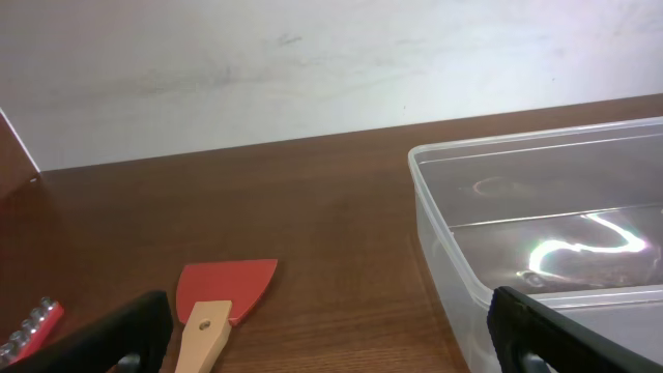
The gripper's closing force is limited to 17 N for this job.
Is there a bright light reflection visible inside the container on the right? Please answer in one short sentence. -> Yes, a bright, curved reflection is visible inside the container.
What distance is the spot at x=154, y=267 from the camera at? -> roughly 14.5 inches
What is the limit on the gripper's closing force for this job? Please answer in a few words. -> The limit is 17 N.
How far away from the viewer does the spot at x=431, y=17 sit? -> roughly 20.9 inches
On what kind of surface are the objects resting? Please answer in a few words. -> A dark brown wooden surface.
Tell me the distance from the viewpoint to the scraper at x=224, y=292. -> roughly 12.0 inches
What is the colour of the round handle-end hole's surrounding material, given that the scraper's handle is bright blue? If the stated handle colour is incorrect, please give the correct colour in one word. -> Beige
